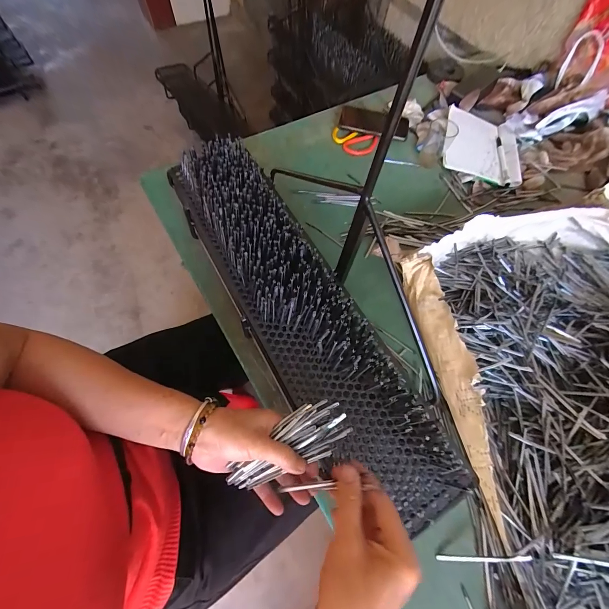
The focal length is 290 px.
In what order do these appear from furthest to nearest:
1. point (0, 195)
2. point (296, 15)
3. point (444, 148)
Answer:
point (0, 195) → point (296, 15) → point (444, 148)

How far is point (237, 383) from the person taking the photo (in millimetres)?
510

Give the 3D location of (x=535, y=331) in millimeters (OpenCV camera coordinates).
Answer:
(354, 42, 453)

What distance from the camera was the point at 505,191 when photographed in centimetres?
64.7

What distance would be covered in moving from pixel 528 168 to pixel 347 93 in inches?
18.55

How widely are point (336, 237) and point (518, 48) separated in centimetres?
82.6

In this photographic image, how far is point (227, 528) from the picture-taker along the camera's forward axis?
0.378 meters

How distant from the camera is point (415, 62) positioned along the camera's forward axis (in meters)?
0.199

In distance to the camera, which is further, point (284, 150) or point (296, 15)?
point (296, 15)

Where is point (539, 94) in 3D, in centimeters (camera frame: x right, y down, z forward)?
(62.5, -55.7, 78.3)

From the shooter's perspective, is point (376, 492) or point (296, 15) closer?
point (376, 492)

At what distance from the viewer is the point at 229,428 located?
28.7 centimetres

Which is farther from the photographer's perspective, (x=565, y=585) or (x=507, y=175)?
(x=507, y=175)

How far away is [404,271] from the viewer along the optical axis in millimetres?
509

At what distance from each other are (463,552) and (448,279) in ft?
1.291

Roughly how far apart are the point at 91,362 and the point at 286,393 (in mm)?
215

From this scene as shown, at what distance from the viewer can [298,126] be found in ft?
2.279

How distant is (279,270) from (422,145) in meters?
0.539

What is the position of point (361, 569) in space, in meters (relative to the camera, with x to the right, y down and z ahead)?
(0.042, 0.196, 0.218)

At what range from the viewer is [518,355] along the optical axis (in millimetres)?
443

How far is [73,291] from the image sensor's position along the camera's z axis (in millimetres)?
1219

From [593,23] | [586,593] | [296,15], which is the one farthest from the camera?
[296,15]

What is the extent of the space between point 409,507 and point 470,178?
0.645 m
